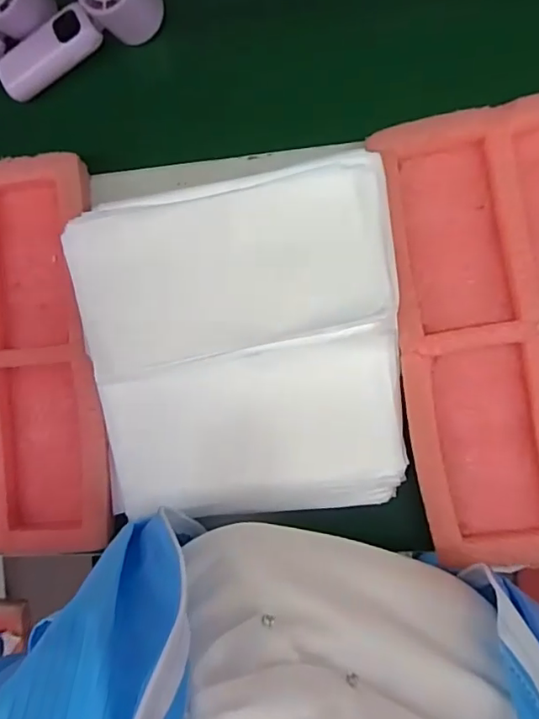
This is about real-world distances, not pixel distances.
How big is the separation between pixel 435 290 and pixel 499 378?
0.08m

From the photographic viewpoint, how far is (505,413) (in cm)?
41.5

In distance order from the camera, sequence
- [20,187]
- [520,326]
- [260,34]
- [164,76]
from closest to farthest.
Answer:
[520,326] → [20,187] → [164,76] → [260,34]

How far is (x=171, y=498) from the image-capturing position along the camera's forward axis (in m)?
0.43

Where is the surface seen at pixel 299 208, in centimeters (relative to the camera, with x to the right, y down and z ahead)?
(2.3, -11.5, 39.6)

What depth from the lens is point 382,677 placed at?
10.93 inches

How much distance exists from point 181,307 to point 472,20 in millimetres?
570

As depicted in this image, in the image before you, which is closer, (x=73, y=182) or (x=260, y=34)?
(x=73, y=182)

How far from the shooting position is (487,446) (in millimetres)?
419

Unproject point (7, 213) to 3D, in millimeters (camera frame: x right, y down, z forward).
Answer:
(-231, -129, 447)

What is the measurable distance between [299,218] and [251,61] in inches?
19.04

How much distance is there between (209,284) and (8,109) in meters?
0.34

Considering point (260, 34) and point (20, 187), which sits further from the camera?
point (260, 34)

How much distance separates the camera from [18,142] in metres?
0.57

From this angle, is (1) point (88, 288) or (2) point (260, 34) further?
(2) point (260, 34)

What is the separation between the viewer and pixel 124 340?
0.41 meters

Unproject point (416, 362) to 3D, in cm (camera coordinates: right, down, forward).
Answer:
(11.0, 0.1, 40.0)

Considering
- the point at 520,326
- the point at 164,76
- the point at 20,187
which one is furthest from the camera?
the point at 164,76

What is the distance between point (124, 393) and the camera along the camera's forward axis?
41.2 cm

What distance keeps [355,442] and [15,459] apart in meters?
0.29

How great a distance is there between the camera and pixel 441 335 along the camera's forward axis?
40.0 cm

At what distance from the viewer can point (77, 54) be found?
446mm

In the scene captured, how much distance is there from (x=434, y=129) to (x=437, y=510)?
29.0 cm
